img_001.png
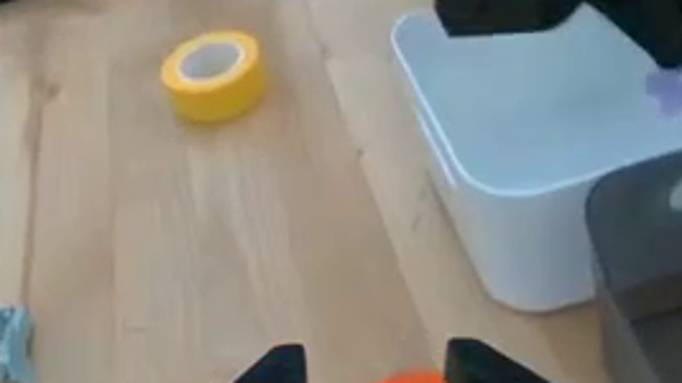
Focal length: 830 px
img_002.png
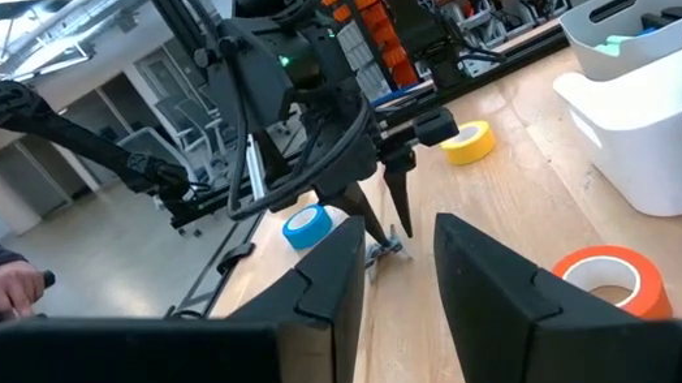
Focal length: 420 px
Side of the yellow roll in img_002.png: right.
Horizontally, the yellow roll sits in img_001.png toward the left.
